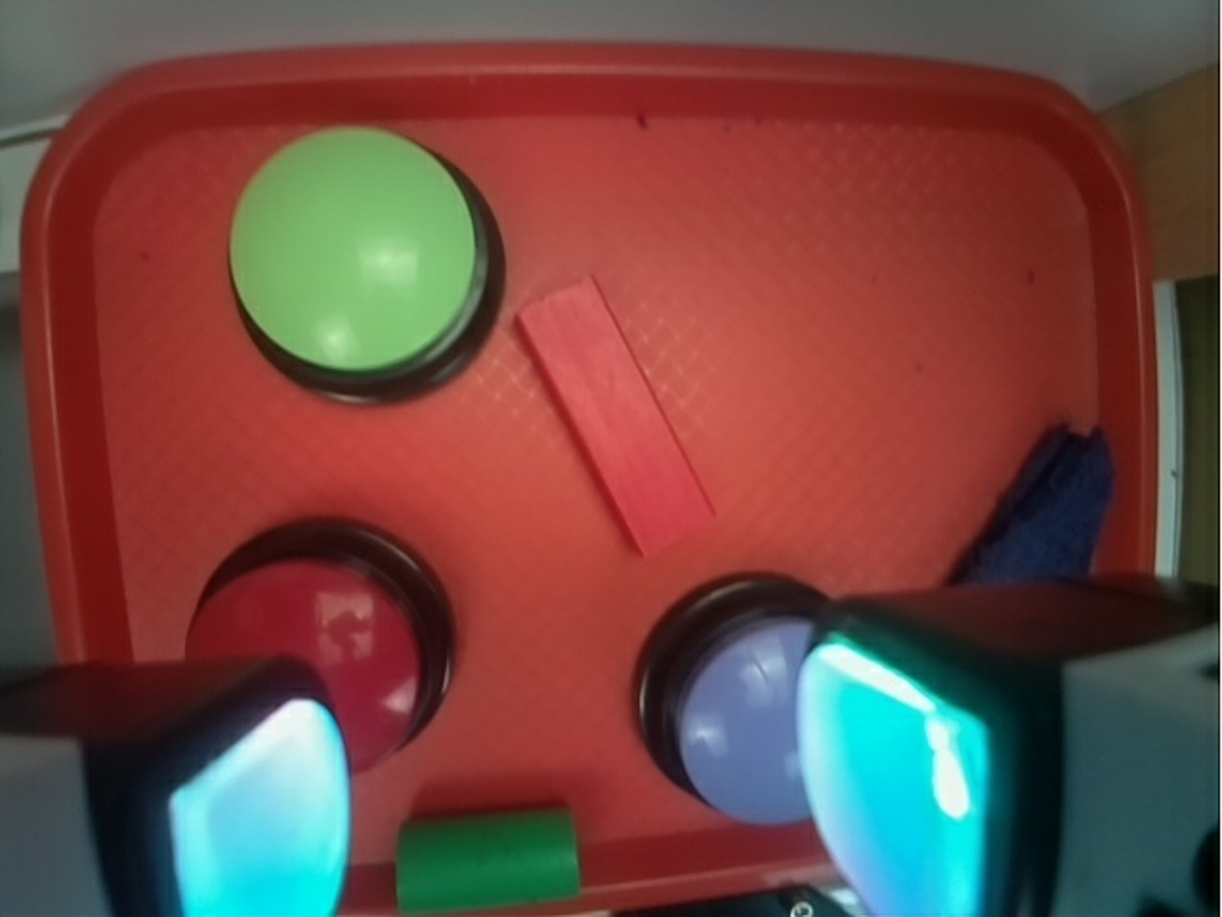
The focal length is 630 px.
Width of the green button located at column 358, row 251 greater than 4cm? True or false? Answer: True.
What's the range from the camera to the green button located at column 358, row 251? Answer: About 172mm.
